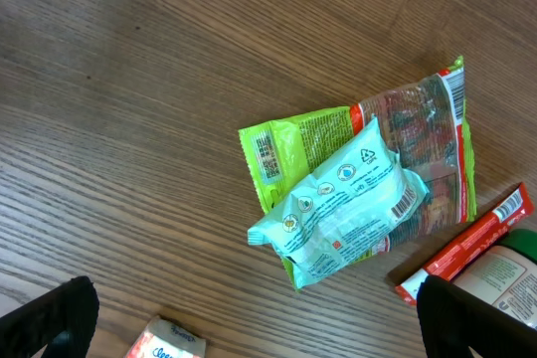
Prompt: With the barcode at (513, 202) as the reference, is the pale green packet at (352, 200) to its left or right in the image?
Options: right | left
Response: left

Prompt: Compared to the pale green packet at (352, 200), is the red-and-white packet at (473, 242) more to the left or to the right in this photo?
Options: right | left
Response: right

Prompt: Would 7cm of travel straight ahead put the fingertips short of the red-and-white packet at (473, 242)?
Options: Yes | No
Response: Yes

Prompt: In terms of the image's left and right, which way does the ribbed green screw lid go to reach the pale green packet at (352, 200)?
Options: right | left
Response: left

